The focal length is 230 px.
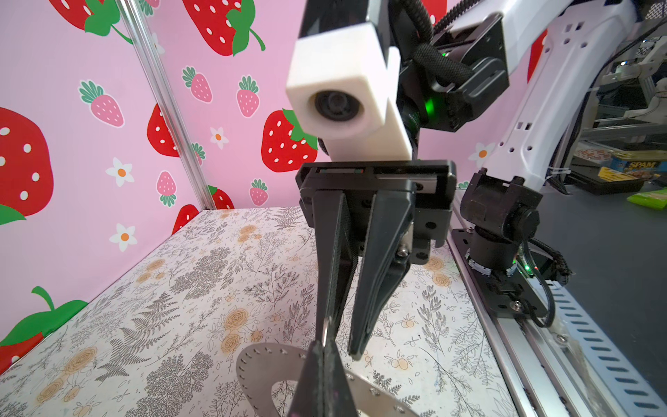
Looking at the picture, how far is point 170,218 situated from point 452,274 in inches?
29.66

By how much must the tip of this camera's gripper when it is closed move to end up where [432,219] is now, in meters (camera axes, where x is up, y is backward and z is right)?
(0.051, -0.058, 0.072)

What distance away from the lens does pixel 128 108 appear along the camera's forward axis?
59.5cm

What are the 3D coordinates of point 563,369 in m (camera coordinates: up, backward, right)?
(-0.159, -0.264, 0.274)

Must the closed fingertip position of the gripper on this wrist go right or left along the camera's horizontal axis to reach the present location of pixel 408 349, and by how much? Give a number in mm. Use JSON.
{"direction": "right", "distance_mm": 113}

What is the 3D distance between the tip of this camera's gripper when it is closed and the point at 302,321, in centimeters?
29.1

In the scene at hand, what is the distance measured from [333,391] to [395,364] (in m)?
0.274

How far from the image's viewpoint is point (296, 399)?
0.066 meters

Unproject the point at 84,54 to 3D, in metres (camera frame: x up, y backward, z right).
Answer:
(0.337, -0.508, -0.519)

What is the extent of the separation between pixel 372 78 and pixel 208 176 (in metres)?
0.833

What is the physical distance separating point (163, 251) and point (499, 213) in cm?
71.4

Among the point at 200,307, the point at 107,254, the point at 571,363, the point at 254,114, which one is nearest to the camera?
the point at 571,363

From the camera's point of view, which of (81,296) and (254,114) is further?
(254,114)

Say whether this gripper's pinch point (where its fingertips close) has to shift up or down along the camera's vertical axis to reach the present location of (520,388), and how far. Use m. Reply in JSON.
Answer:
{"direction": "down", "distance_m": 0.124}

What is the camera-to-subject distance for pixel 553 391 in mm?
251

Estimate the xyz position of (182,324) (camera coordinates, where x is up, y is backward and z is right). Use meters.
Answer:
(-0.166, -0.396, -0.238)

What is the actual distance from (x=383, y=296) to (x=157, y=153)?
772 millimetres

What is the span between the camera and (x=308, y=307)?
1.274 feet

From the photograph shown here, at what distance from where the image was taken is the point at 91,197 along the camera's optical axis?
515mm

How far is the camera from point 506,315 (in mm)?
322

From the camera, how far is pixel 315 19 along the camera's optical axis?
7.7cm

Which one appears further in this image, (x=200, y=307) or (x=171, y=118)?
(x=171, y=118)

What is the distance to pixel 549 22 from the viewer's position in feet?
0.742

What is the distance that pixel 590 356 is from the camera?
0.271 meters

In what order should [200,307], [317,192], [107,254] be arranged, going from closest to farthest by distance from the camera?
[317,192], [200,307], [107,254]

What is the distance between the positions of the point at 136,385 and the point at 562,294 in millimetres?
618

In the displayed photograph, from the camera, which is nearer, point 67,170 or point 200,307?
point 200,307
